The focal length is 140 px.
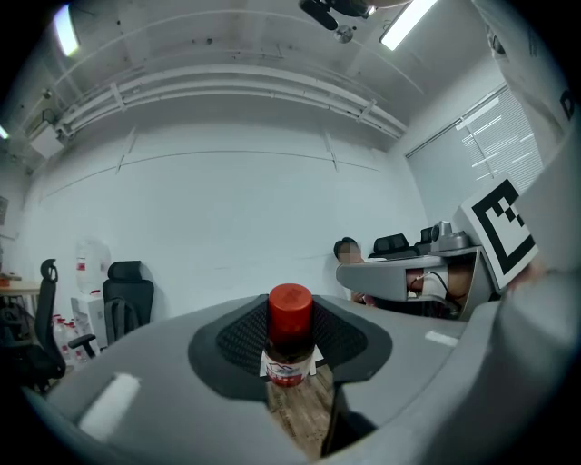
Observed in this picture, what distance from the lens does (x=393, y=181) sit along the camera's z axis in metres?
1.974

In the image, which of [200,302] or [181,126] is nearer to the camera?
[200,302]

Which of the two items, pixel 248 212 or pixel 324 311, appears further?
pixel 248 212

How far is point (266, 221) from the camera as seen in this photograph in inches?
45.39

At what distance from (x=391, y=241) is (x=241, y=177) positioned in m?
1.625

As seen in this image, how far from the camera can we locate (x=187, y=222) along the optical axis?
3.109 ft

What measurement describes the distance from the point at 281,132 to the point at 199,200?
1.241m

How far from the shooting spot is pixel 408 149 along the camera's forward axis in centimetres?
173.2

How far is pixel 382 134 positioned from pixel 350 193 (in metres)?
1.950

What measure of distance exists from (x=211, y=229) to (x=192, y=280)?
1.381 feet

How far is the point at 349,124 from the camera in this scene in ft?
6.601

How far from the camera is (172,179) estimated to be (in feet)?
3.177

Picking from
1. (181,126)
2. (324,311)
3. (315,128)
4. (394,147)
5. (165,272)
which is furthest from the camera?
(394,147)

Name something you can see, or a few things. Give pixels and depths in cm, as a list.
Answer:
- small bottle (290, 337): 8.6 cm

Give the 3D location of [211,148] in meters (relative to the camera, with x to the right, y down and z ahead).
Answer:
(-0.801, -0.826, 1.143)

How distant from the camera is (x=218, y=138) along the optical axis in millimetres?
1192

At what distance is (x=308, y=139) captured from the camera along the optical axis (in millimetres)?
1563

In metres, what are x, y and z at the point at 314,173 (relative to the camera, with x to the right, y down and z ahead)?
(0.262, -0.627, 1.438)
